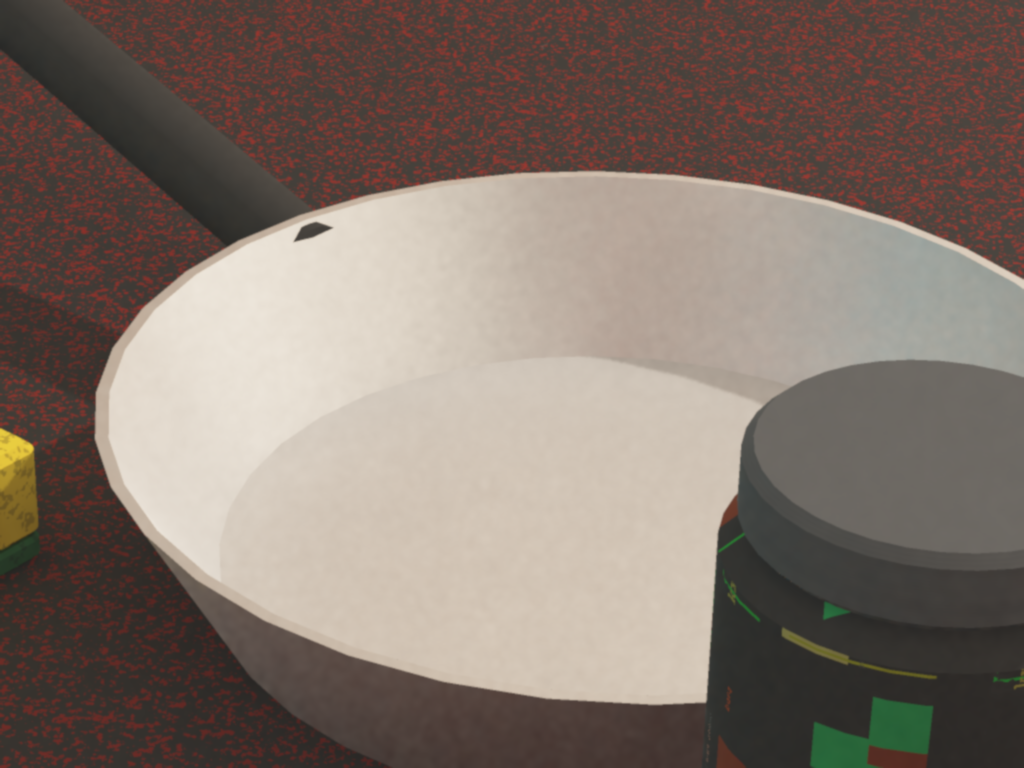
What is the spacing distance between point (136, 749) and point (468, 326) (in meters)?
0.183

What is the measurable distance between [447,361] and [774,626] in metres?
0.292

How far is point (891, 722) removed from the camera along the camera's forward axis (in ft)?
1.594

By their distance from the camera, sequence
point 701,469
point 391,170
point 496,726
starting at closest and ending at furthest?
point 496,726, point 701,469, point 391,170

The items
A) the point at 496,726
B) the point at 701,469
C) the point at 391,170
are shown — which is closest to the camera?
the point at 496,726

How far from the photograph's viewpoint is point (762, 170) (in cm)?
89.3

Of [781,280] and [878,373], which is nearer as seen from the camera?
[878,373]

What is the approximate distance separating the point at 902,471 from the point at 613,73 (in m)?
0.473

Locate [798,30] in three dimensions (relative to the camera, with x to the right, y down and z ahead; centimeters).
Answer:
(9.5, -11.8, 98.8)

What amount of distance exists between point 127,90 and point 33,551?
0.505 feet

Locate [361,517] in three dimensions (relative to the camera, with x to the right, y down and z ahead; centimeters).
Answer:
(-3.6, 3.2, 71.0)

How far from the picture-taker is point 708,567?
69.5cm

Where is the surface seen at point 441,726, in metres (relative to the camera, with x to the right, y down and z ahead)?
(-0.014, 0.069, 0.601)

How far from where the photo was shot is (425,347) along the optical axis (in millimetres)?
771

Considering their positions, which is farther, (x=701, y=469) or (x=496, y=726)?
(x=701, y=469)

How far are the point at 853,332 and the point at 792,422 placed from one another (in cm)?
25.9

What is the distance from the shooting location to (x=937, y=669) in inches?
18.89

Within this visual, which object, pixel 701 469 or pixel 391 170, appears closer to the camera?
pixel 701 469

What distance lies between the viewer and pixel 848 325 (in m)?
0.765

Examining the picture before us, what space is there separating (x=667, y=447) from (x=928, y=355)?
0.071 meters

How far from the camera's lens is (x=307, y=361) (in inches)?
29.56

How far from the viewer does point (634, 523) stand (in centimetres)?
71.1

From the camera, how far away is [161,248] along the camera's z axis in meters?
0.839
